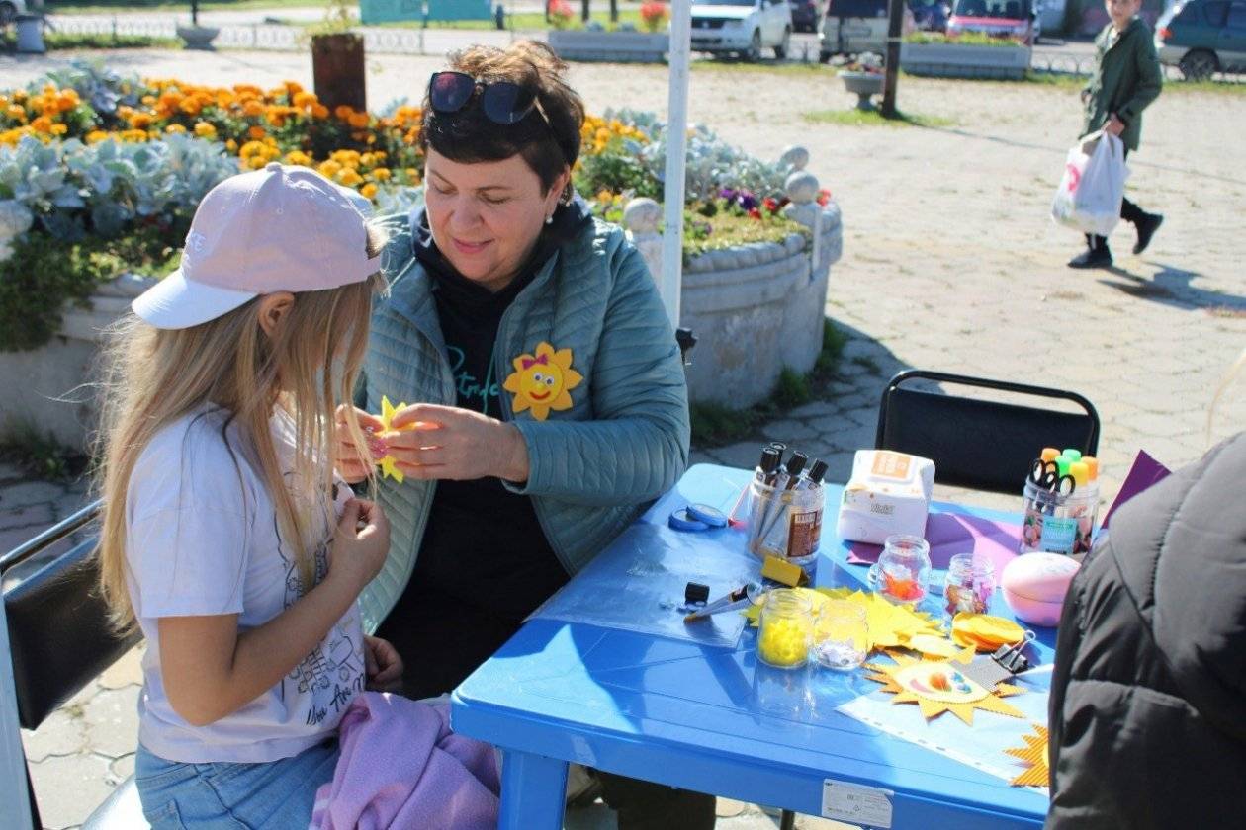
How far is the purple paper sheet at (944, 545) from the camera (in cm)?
231.8
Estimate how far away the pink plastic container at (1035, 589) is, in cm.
198.7
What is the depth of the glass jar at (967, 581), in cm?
202.3
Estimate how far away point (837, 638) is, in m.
1.872
